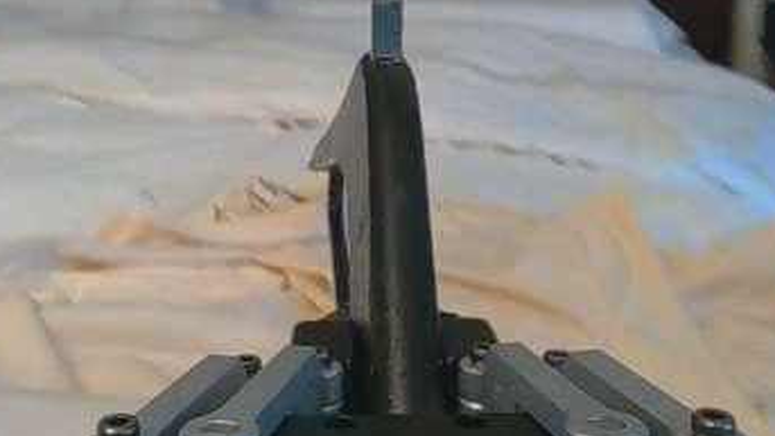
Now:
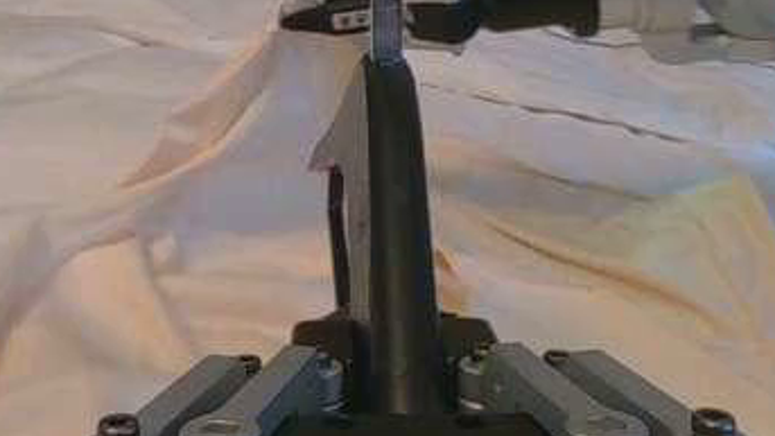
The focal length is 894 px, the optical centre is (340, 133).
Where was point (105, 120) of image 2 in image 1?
[35, 175]
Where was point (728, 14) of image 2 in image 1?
moved
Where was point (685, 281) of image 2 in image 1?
[560, 292]
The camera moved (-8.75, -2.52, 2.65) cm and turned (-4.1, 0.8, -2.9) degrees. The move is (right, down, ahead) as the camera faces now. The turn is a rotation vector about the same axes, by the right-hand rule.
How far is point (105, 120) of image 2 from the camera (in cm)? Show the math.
Same point in image 1: (35, 175)
Lens distortion: small
With the camera's turn undone = (35, 175) rotated by (4.1, -0.8, 2.9) degrees = (21, 95)
Disparity in x = 21 - 105 = -84 px
Pixels from centre = 21 - 340 = -319 px
Depth = (focal length · move right - pixels from centre · move ahead) / disparity = (894 · (-8.75) - (-319) · 2.65) / (-84) = (-7822.5 - (-845.35)) / (-84) = -6977.15 / (-84) = 83.1 cm
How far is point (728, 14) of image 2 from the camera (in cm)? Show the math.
Same point in image 1: it moved, so can't triangulate
Depth ≈ 51.7 cm
